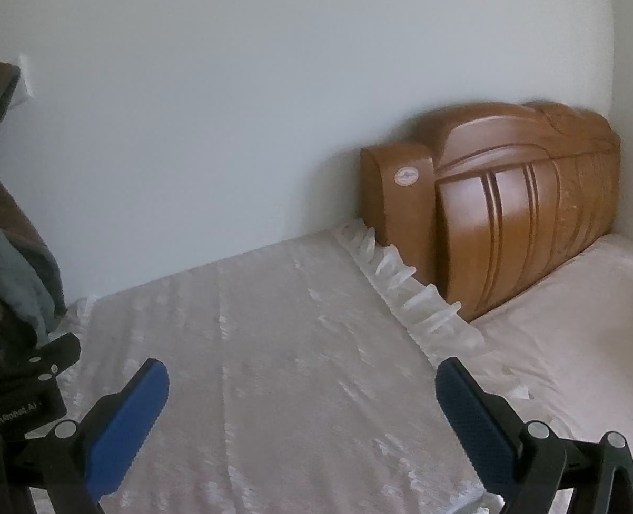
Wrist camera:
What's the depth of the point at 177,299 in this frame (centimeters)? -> Its depth is about 57.0 centimeters.
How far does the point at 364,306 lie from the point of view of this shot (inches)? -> The depth is 20.6 inches.
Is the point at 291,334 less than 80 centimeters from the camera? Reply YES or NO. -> YES.
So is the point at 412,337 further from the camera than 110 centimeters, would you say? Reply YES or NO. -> NO.
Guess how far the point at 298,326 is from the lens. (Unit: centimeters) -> Somewhere near 50.0 centimeters.
